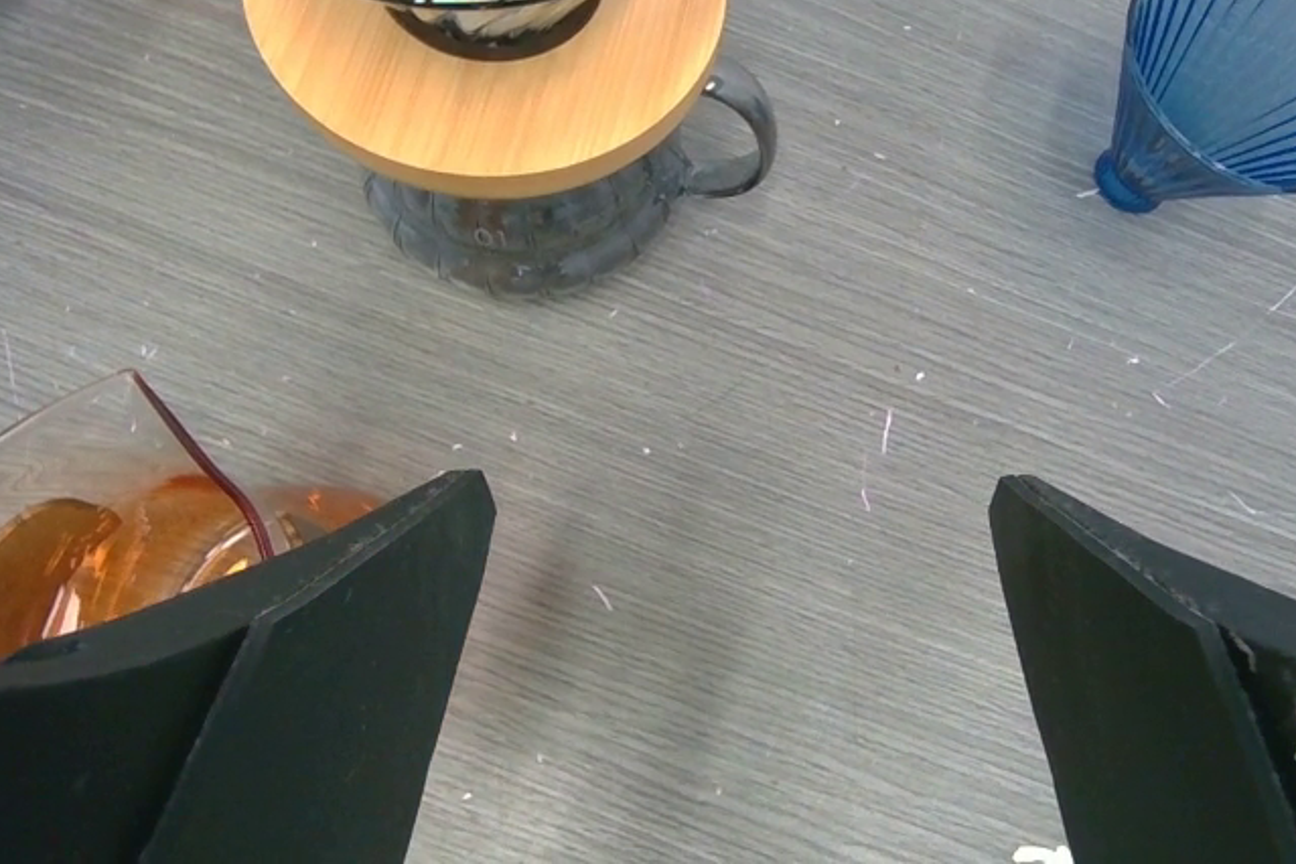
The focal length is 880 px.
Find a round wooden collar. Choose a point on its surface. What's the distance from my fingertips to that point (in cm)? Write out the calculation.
Where the fingertips would meet: pixel (734, 494), depth ≈ 14.9 cm
Round wooden collar: pixel (473, 128), depth ≈ 20.8 cm
Forward = object depth − fingertip depth = 20.8 − 14.9 = 5.9 cm
Right of the fingertips ≈ -6.3 cm
Down from the fingertips ≈ -8.0 cm
Straight-line distance = √(forward² + right² + down²) = √(5.9² + (-6.3)² + (-8.0)²) = 11.8 cm
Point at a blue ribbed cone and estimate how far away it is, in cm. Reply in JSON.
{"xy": [1254, 82], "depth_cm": 31.3}
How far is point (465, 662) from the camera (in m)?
0.274
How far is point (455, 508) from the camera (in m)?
0.135
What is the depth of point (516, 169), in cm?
20.7
